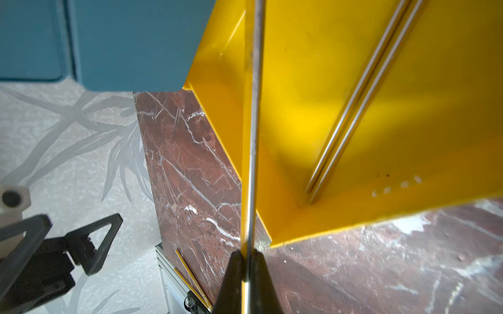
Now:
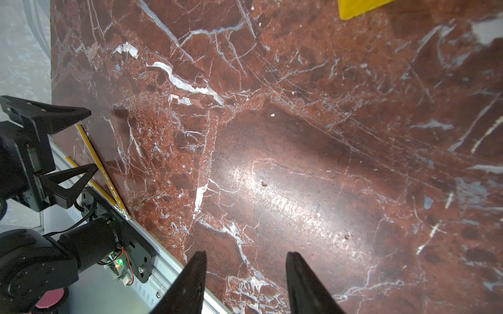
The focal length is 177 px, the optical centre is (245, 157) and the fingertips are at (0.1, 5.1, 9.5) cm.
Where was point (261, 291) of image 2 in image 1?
out of view
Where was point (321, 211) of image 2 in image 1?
out of view
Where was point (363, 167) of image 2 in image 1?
[364, 312]
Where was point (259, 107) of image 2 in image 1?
[275, 254]
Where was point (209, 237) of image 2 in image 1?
out of view
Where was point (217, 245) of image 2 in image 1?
out of view
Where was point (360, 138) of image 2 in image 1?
[351, 288]
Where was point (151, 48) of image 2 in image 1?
[203, 210]
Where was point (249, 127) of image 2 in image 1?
[273, 267]
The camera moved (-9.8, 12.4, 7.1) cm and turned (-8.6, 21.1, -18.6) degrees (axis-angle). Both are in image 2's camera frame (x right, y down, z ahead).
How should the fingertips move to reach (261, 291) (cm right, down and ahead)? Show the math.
Same point in image 1: out of view, so can't triangulate
Depth ~ 21.0 cm
Right of the camera ~ 1.9 cm
Down from the camera ~ 14.8 cm
From the fingertips = (right, down, depth) - fingertips = (1.9, 14.8, 21.0) - (0.1, 5.1, 9.5) = (1.8, 9.7, 11.5) cm
Would the fingertips close on that exact spot? no
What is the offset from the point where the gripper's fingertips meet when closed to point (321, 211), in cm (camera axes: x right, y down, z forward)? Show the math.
Same point in image 1: out of view, so can't triangulate
Depth ~ 16.5 cm
Right of the camera ~ 7.1 cm
Down from the camera ~ 4.7 cm
From the fingertips = (right, down, depth) - fingertips = (7.1, 4.7, 16.5) - (0.1, 5.1, 9.5) = (7.0, -0.4, 7.0) cm
Would the fingertips close on that exact spot? no
